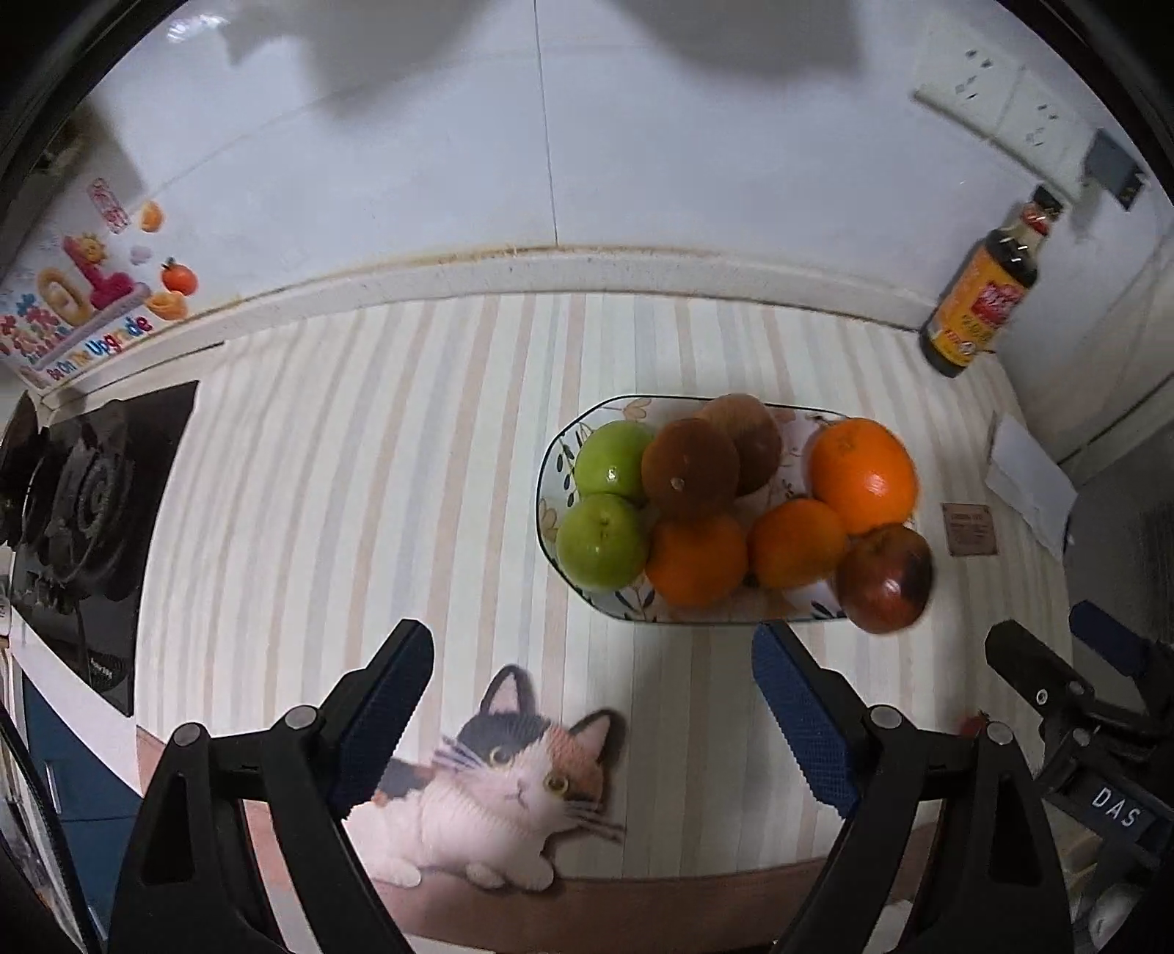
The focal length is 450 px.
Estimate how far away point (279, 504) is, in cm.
32.0
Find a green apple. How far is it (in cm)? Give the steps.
Location: (601, 548)
Opposite edges: (602, 494), (602, 589)
Size in the image = 589 − 494 = 95 px
Physical size ≈ 5.1 cm
Distance = focal length × physical size / size in the image = 450 × 5.1 / 95 = 24.2 cm
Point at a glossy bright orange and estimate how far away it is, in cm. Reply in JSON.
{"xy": [862, 472], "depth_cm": 24.2}
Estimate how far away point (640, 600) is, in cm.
27.5
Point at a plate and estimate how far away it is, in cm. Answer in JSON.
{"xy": [637, 604], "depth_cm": 27.2}
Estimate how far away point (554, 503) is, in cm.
29.2
